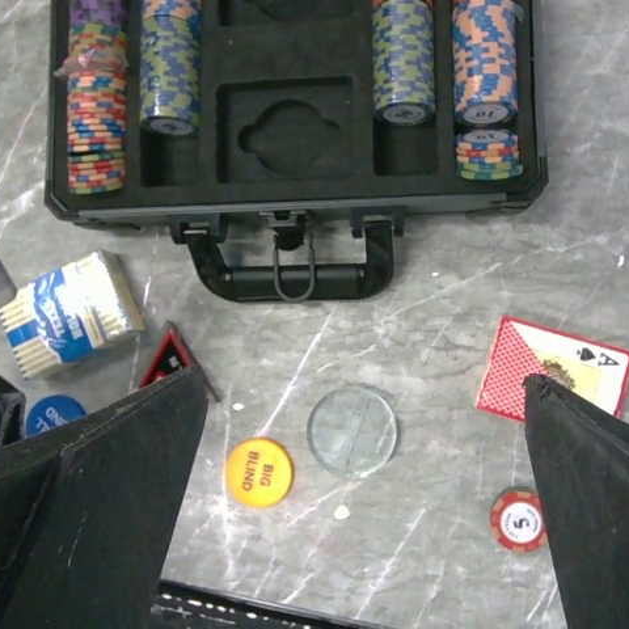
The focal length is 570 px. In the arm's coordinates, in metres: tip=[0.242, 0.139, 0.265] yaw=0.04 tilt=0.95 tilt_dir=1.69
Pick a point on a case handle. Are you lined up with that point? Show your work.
Case handle: pixel (299, 282)
Going straight down, the gripper lands at: (417, 365)
Offset right in the picture ≈ -0.080 m
Offset up in the picture ≈ 0.057 m
Picture right, in the arm's axes = (cos(yaw), sin(yaw)) = (cos(0.04), sin(0.04)) = (0.999, 0.040)
Picture up, in the arm's axes = (-sin(yaw), cos(yaw)) = (-0.040, 0.999)
Move = offset right * picture right + offset up * picture up = -0.080 * (0.999, 0.040) + 0.057 * (-0.040, 0.999) = (-0.082, 0.054) m
Goal = tip + move = (0.242, 0.139) + (-0.082, 0.054) = (0.160, 0.193) m
Length of the move = sqrt((-0.082)^2 + 0.054^2) = 0.098 m
Lined up (within 0.02 m)? 0.098 >= 0.02, so no
